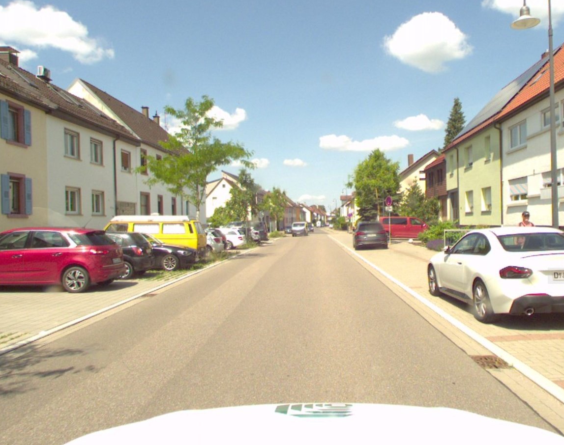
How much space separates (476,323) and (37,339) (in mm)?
6471

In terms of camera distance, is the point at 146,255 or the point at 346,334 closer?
the point at 346,334

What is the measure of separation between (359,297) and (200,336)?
415 centimetres

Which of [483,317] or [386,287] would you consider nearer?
[483,317]

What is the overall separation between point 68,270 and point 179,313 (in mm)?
4659

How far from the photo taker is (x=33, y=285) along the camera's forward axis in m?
12.1

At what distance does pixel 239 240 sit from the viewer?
32.3 m

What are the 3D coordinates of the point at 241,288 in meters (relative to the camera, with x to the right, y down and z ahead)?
(-0.96, 1.62, 11.86)

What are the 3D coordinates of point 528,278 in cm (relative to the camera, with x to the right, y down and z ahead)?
(313, 70, 587)

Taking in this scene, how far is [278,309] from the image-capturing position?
866cm

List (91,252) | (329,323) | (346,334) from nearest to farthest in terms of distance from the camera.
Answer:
(346,334), (329,323), (91,252)

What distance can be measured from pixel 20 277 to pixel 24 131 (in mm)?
11133

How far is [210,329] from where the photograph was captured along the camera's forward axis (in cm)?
716

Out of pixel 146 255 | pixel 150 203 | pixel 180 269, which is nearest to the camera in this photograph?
pixel 146 255

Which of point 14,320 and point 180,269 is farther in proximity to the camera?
point 180,269

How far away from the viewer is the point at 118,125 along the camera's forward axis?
32.9m

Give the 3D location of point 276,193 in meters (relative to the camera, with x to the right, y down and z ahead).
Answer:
(-0.61, -3.84, 65.41)

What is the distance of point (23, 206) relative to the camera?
814 inches

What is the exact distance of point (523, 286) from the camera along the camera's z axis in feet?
19.5

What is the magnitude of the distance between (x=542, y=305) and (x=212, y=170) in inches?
696

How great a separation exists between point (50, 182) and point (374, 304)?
1885 cm

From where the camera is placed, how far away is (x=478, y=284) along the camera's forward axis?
23.2 ft

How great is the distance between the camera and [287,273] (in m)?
15.2
